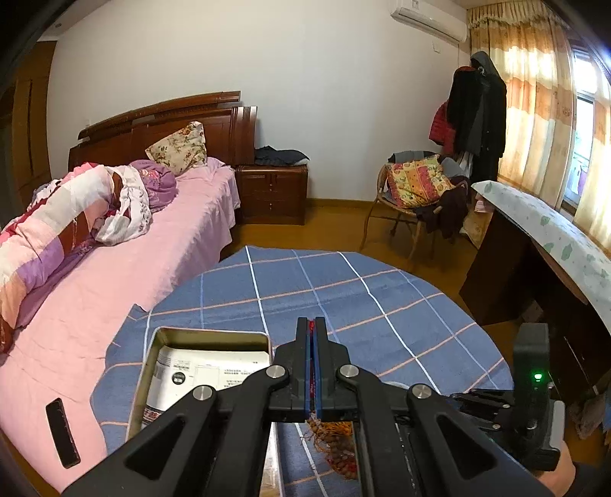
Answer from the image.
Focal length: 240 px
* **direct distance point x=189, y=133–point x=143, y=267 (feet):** 4.2
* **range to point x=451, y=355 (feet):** 1.0
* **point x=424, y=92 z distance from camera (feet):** 5.3
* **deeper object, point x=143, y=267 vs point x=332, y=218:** point x=332, y=218
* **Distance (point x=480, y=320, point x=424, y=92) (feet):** 6.8
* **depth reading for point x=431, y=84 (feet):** 5.1
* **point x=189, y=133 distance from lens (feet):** 4.5
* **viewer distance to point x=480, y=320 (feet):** 3.6
